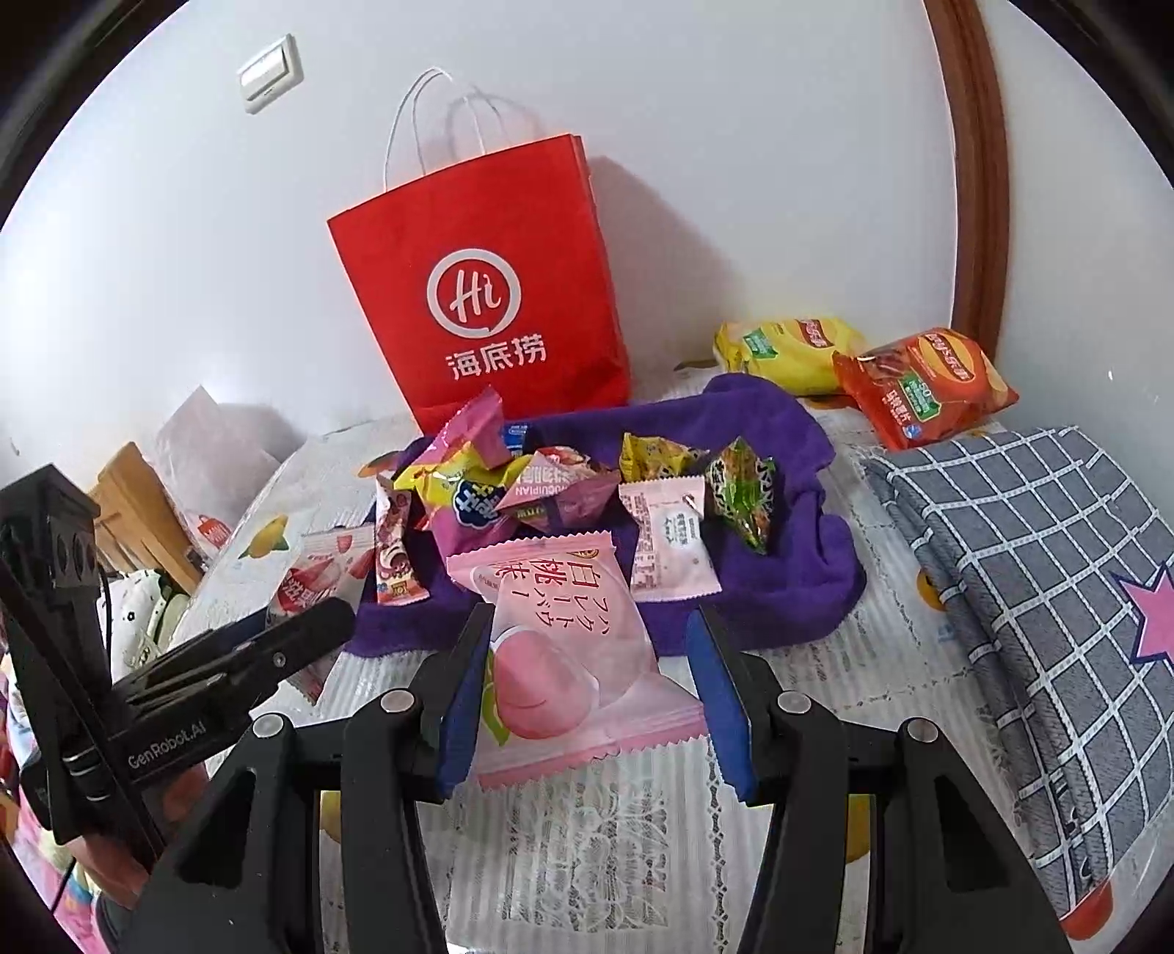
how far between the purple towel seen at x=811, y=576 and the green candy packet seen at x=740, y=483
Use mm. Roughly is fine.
Close to 71 mm.
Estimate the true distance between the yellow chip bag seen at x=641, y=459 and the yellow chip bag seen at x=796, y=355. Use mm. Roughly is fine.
approx 229 mm
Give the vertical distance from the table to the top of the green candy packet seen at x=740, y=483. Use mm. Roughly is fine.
Its top is 65 mm up.
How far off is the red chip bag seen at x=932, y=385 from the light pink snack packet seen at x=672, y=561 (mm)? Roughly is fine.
That's roughly 286 mm.
